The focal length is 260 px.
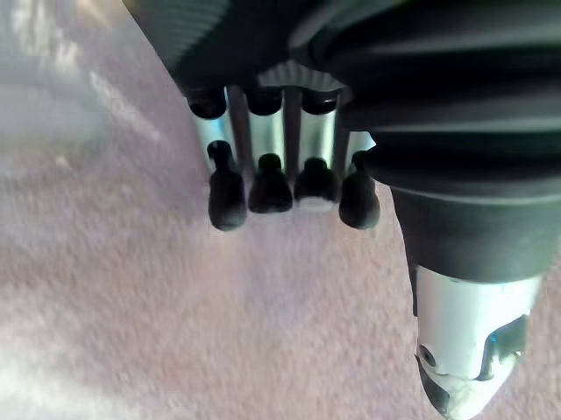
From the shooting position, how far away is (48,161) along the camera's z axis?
13.9 centimetres

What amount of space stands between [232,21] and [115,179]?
113mm

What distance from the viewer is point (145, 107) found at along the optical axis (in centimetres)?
14.1

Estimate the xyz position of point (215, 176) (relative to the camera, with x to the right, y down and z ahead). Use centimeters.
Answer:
(-3.3, -1.9, 11.9)

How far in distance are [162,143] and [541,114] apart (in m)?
0.148

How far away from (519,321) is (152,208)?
155 mm

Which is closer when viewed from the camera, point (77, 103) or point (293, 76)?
point (293, 76)

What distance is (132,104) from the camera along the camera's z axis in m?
0.141

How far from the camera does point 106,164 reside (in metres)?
0.140

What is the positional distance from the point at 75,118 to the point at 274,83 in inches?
4.88

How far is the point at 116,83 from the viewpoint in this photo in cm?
14.1

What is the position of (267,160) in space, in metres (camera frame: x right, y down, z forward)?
(-0.009, -0.026, 0.118)

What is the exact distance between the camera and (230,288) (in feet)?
0.459

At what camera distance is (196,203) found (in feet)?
0.463

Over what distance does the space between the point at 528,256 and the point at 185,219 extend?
13.6cm

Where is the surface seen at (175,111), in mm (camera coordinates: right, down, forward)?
(-60, -57, 142)

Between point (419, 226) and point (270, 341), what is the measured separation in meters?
0.104

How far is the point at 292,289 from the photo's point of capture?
0.458ft

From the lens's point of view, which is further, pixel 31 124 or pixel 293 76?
pixel 31 124

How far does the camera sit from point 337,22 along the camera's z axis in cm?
5.2

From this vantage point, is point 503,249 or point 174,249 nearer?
point 503,249
